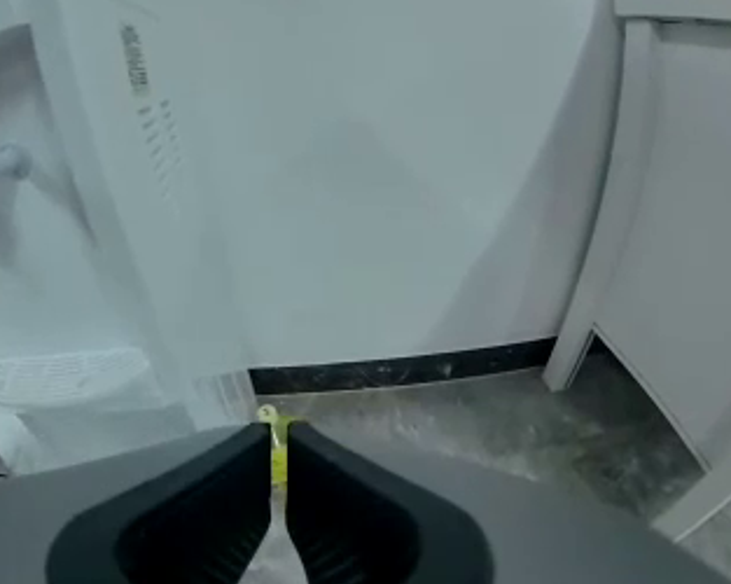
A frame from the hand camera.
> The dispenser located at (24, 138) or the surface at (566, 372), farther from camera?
surface at (566, 372)
